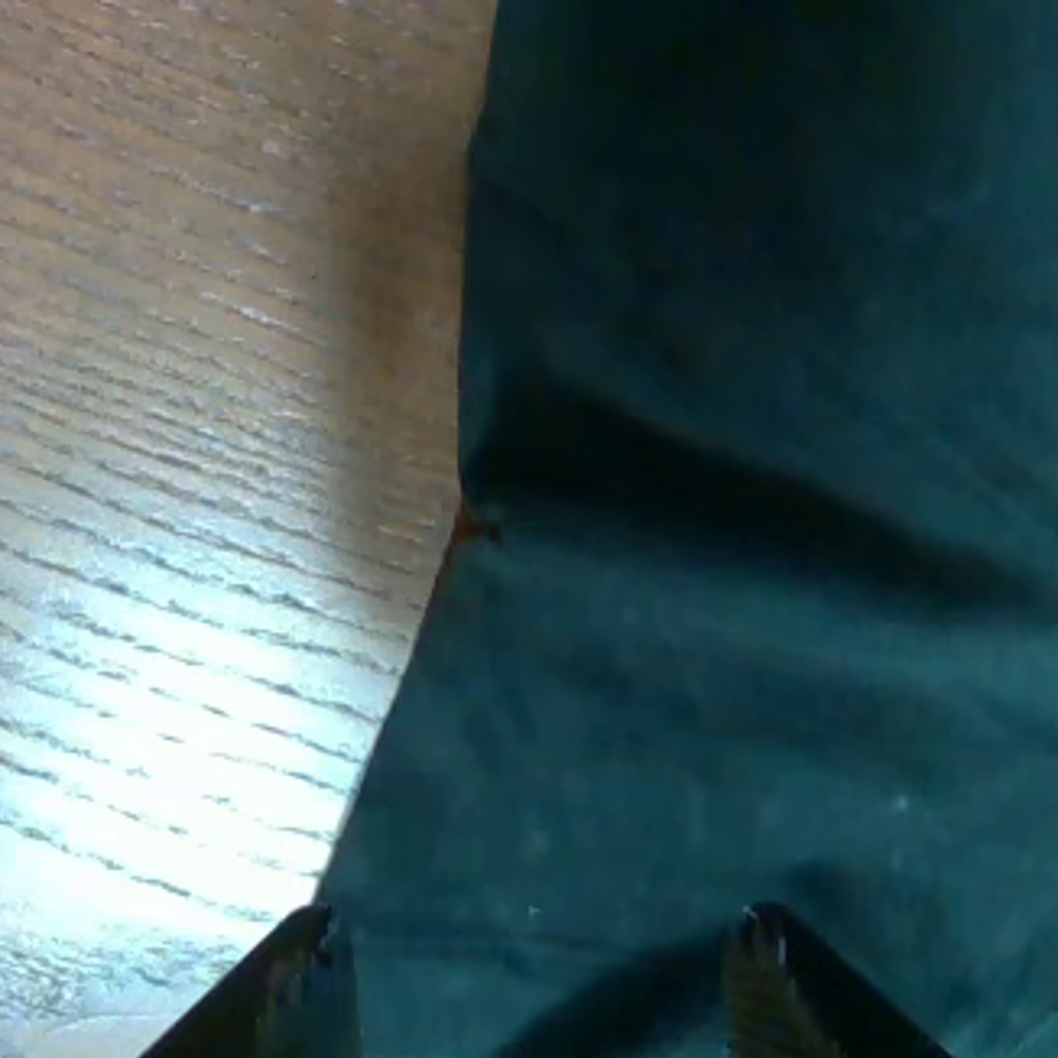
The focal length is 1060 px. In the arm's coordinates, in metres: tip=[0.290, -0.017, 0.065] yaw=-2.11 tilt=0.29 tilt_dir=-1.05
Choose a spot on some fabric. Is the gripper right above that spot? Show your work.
Fabric: at (1001, 634)
Where the gripper would land: (469, 699)
Offset right in the image: about 0.090 m
Offset up in the image: about 0.009 m
Image right, in the arm's axes = (cos(yaw), sin(yaw)) = (cos(-2.11), sin(-2.11)) = (-0.513, -0.858)
Image up, in the arm's axes = (-sin(yaw), cos(yaw)) = (0.858, -0.513)
Move = offset right * image right + offset up * image up = 0.090 * (-0.513, -0.858) + 0.009 * (0.858, -0.513) = (-0.038, -0.082) m
Goal = tip + move = (0.290, -0.017) + (-0.038, -0.082) = (0.252, -0.099) m
Distance to move = sqrt((-0.038)^2 + (-0.082)^2) = 0.090 m
Lined up (within 0.02 m)? 0.090 >= 0.02, so no
